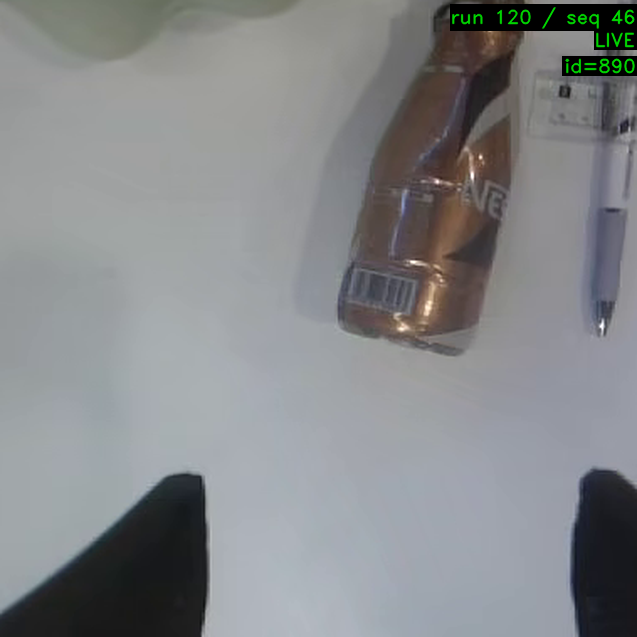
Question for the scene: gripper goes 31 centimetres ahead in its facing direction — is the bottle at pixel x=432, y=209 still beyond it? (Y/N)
N
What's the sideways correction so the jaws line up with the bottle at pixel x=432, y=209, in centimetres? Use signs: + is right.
2
